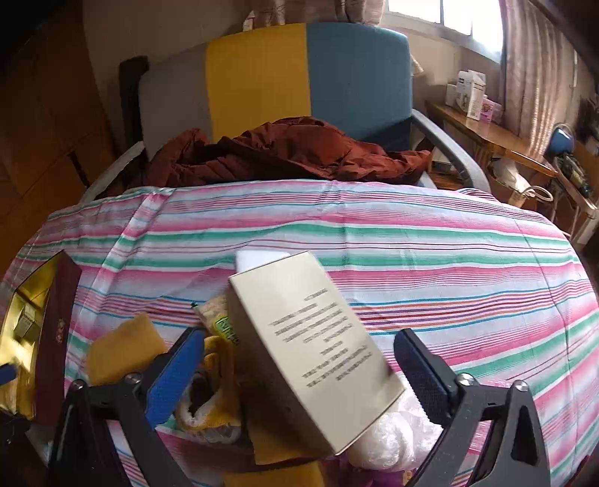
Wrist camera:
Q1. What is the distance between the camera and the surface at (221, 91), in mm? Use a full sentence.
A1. Seen from the camera, the surface at (221, 91) lies at a depth of 642 mm.

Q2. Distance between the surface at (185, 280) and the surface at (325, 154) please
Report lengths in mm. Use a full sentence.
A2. The segment joining the surface at (185, 280) and the surface at (325, 154) has a length of 342 mm.

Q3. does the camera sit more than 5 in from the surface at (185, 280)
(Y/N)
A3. Y

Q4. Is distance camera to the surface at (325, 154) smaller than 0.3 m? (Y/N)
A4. N

